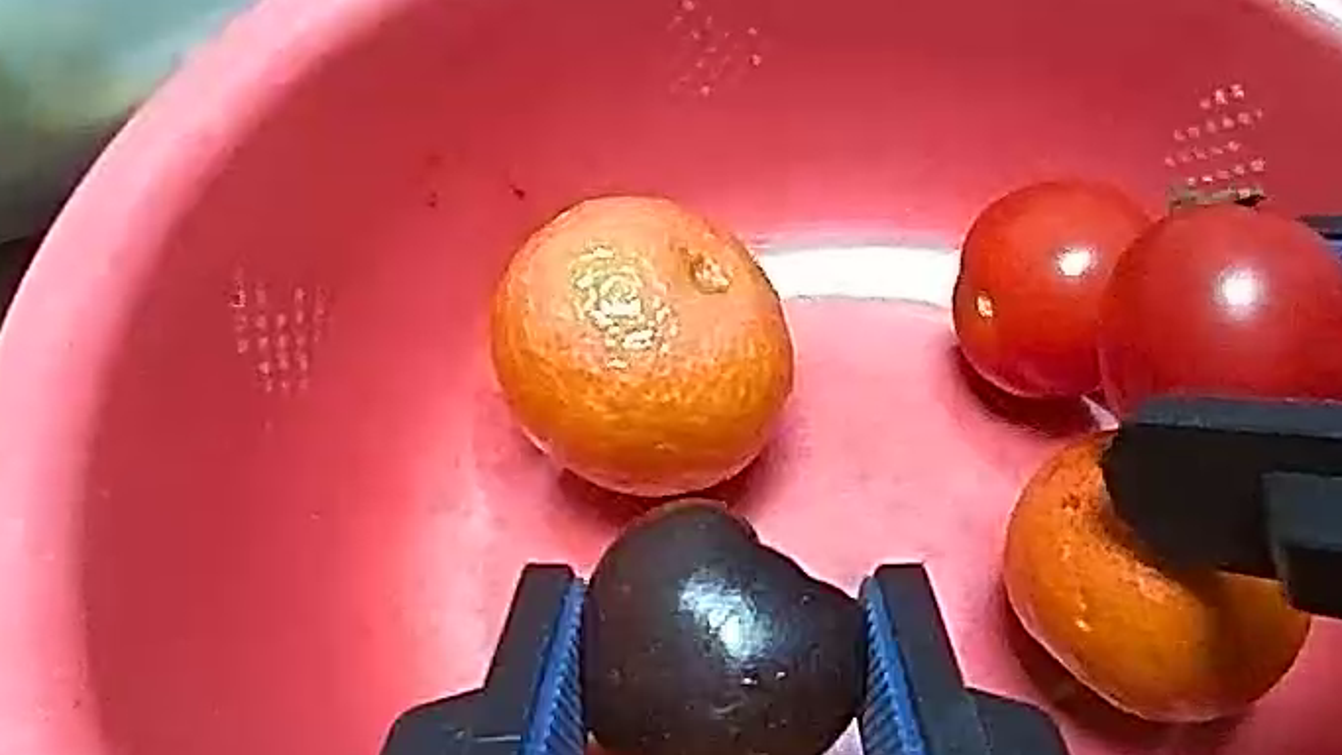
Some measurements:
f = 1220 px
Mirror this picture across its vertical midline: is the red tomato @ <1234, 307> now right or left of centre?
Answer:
left
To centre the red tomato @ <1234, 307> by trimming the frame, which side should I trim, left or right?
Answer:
left
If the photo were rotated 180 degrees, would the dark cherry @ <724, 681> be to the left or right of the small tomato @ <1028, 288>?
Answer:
right
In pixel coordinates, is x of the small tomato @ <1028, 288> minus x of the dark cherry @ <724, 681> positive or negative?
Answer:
positive
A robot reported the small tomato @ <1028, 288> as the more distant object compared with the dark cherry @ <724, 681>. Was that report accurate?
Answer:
yes
